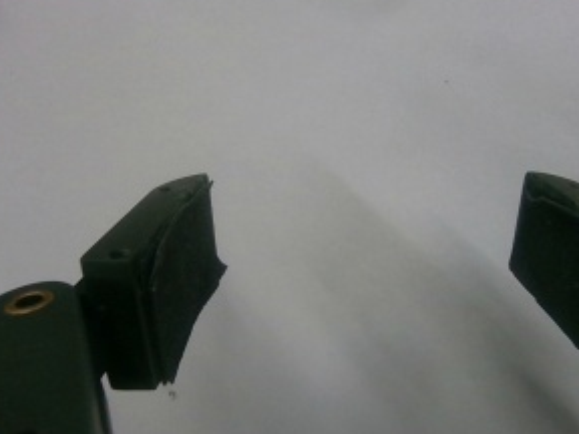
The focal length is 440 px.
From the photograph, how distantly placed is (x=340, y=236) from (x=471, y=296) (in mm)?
43

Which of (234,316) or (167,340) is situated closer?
(167,340)

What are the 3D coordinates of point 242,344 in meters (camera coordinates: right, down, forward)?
(-0.014, 0.038, 0.132)

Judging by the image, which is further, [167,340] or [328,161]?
[328,161]

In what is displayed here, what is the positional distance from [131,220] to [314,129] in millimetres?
91

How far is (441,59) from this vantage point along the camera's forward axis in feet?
0.506

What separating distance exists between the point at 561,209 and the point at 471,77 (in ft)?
0.281

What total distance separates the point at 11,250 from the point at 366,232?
13.7 cm

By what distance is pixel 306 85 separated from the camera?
0.552 ft

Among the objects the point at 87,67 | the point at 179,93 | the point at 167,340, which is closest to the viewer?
the point at 167,340

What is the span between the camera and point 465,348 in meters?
0.111

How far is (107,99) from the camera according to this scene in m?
0.200

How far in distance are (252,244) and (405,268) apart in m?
0.050

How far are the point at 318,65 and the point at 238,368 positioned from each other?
4.53 inches

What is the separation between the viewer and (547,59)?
0.140 meters

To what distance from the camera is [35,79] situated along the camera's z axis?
22.2 centimetres

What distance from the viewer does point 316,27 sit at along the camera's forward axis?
0.592 feet

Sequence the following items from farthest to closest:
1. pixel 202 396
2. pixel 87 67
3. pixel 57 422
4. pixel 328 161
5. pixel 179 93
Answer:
pixel 87 67 > pixel 179 93 > pixel 328 161 > pixel 202 396 > pixel 57 422

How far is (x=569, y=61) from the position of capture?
0.138m

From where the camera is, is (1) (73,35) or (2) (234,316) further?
(1) (73,35)

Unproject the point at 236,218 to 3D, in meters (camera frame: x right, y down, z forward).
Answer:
(-0.018, 0.000, 0.152)

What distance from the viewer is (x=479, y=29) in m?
0.155

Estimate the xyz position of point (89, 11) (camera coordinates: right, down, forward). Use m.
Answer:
(-0.102, -0.107, 0.234)
